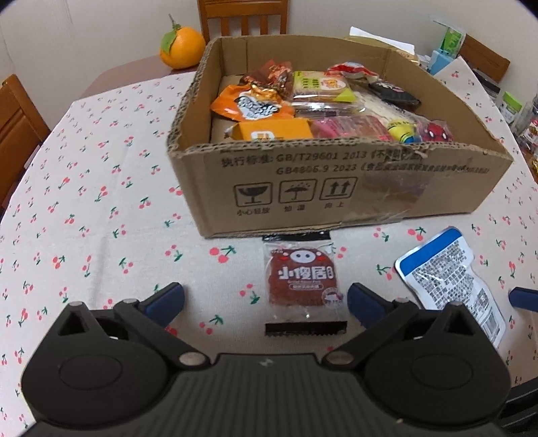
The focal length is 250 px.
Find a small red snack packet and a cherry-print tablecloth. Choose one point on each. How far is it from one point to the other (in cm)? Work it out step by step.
Small red snack packet: pixel (302, 279), depth ≈ 15.5 cm
Cherry-print tablecloth: pixel (101, 202), depth ≈ 19.2 cm
Difference in the image plane ≈ 18.2 cm
Depth difference = 19.2 - 15.5 = 3.7 cm
Total distance = √(difference in the image plane² + depth difference²) = √(18.2² + 3.7²) = 18.6 cm
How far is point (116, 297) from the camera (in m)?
0.15
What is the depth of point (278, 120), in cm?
17.5
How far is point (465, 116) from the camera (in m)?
0.17
